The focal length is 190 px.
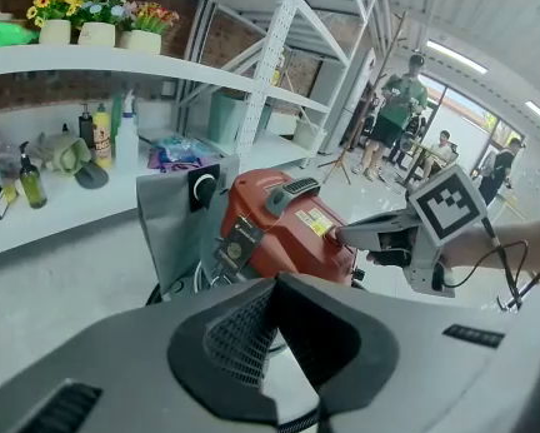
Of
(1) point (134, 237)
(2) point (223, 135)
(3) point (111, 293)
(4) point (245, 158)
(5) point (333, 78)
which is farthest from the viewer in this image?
(5) point (333, 78)

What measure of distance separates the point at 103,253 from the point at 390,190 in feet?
9.00

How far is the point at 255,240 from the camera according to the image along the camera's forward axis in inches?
10.93

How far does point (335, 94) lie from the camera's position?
1.31 metres

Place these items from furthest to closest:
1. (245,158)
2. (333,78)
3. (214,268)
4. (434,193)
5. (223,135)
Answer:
1. (333,78)
2. (223,135)
3. (245,158)
4. (214,268)
5. (434,193)

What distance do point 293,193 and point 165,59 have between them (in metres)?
0.48

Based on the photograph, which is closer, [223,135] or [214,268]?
[214,268]

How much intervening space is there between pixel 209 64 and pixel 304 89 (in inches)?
59.62

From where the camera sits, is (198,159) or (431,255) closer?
(431,255)

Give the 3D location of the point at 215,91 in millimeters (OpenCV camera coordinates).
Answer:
(-311, -687, 891)

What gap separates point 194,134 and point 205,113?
9.25 inches

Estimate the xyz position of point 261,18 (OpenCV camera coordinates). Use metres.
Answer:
(-0.059, -1.236, 0.799)

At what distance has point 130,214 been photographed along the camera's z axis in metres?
0.69

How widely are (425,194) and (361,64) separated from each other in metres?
2.46

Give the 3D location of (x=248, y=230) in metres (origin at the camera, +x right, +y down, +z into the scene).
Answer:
(-0.033, 0.022, 0.283)

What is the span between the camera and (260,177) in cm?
35.5

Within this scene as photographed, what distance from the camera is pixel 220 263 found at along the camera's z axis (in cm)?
29.5

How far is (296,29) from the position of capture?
821 mm

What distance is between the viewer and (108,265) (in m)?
0.52

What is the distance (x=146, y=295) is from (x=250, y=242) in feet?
1.56

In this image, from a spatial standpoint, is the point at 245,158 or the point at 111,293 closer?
the point at 111,293

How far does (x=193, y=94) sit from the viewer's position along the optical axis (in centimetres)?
87.7

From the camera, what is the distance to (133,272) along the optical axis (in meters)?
0.55
